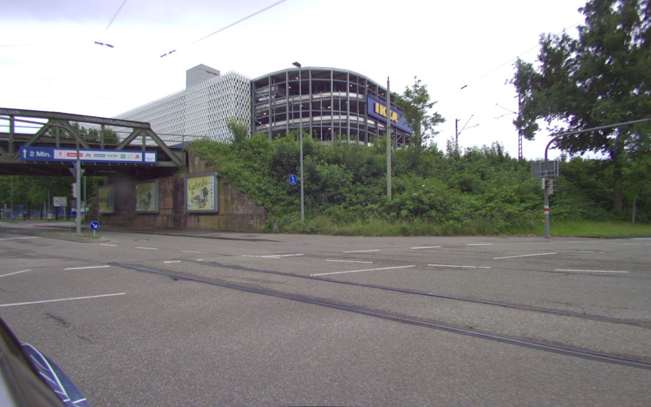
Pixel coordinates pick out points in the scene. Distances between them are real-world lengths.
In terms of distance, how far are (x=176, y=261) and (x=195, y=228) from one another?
16103mm

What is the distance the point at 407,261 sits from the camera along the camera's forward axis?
9729 millimetres

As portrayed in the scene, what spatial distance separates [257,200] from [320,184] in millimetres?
4322

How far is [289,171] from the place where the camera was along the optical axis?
24.2 metres

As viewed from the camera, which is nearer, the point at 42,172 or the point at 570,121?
the point at 42,172

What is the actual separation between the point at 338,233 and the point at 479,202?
9876 mm

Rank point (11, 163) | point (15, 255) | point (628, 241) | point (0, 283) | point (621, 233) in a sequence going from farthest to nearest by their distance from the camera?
point (11, 163) > point (621, 233) > point (628, 241) > point (15, 255) > point (0, 283)

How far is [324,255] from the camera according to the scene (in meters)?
11.4

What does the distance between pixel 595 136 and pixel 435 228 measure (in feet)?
88.4

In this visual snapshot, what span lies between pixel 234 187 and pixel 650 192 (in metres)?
38.0

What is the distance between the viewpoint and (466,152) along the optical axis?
31967 millimetres

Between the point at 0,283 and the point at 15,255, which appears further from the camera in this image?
the point at 15,255

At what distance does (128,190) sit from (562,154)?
159 ft

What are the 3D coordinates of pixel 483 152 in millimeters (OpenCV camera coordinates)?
(16487, -4882, 34175)

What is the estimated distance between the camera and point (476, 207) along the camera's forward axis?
71.3 feet

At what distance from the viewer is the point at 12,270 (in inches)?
368

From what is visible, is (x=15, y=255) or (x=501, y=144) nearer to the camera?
(x=15, y=255)

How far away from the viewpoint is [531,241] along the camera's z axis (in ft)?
52.4

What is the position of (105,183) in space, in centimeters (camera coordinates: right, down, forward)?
(-2298, -197, 3612)

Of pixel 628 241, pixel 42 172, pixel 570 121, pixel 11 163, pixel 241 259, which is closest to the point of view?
pixel 241 259

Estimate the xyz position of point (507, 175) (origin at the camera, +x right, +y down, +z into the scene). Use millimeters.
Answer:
(15425, -2160, 27945)

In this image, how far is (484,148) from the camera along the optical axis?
3582 centimetres

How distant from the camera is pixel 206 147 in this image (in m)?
26.9
